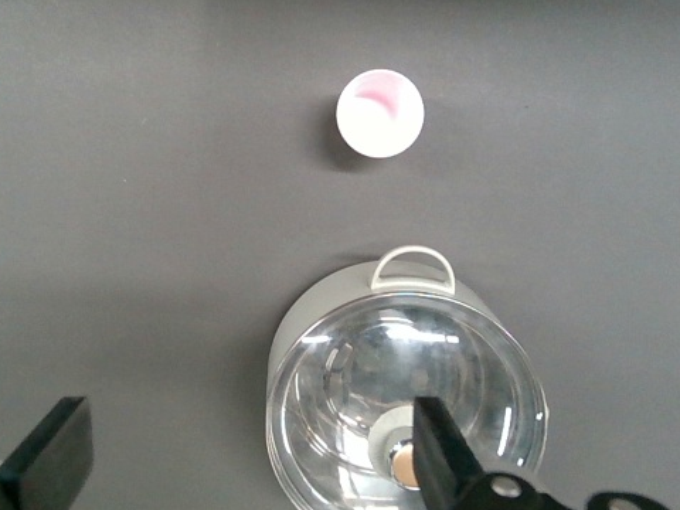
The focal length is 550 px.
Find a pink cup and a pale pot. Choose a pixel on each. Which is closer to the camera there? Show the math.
Pink cup: pixel (380, 115), depth ~ 54.4 cm
Pale pot: pixel (309, 315), depth ~ 49.4 cm
Compare the depths: 49.4 < 54.4
Closer to the camera: pale pot
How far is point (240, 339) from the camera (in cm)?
59.9
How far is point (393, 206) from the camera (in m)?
0.575
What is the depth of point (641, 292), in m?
0.576
